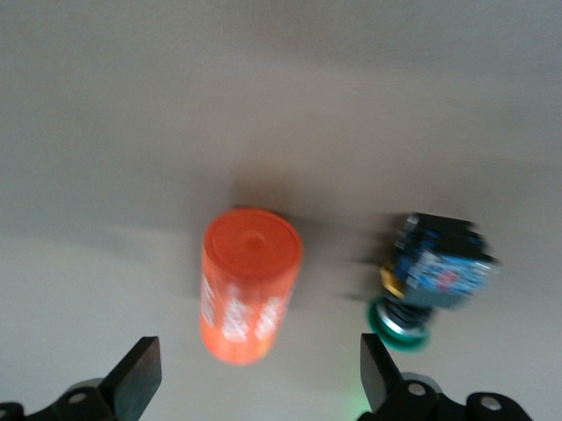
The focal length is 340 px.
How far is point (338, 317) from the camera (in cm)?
23.7
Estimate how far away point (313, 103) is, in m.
0.133
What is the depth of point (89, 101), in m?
0.134
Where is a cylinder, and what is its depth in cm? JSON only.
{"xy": [250, 285], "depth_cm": 14.6}
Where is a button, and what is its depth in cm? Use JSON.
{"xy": [430, 281], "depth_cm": 16.3}
